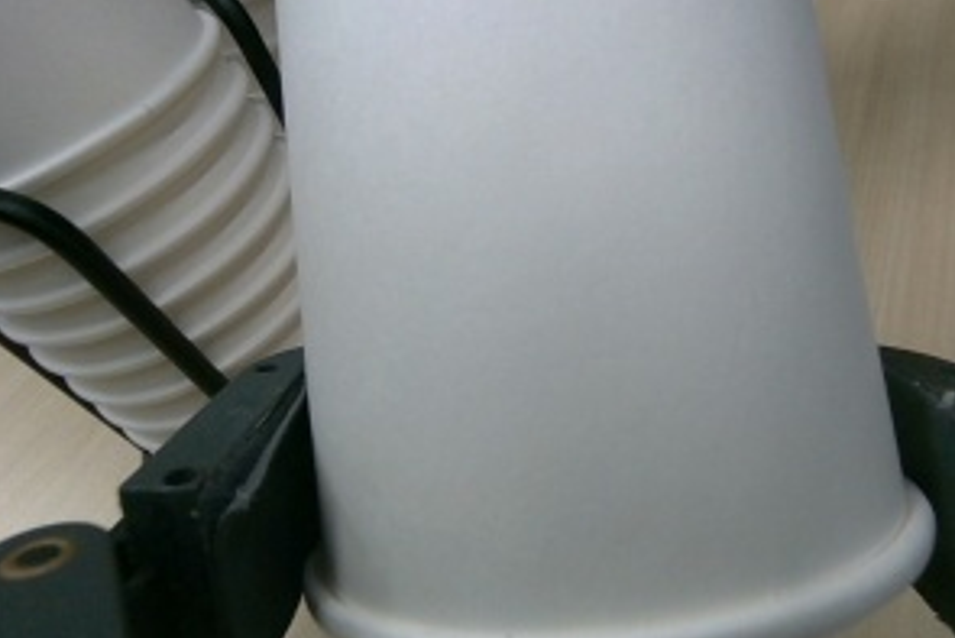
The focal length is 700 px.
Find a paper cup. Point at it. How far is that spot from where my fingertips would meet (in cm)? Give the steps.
Where the fingertips would meet: at (604, 374), depth ≈ 11.2 cm
Paper cup: at (568, 299), depth ≈ 6.3 cm
Ahead = object depth - fingertip depth = 6.3 - 11.2 = -4.9 cm
Right of the fingertips ≈ -0.8 cm
Down from the fingertips ≈ -1.0 cm
Total distance = √(ahead² + right² + down²) = √((-4.9)² + (-0.8)² + (-1.0)²) = 5.1 cm
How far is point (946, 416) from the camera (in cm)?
7.5
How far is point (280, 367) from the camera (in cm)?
9.1
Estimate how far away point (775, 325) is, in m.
0.07
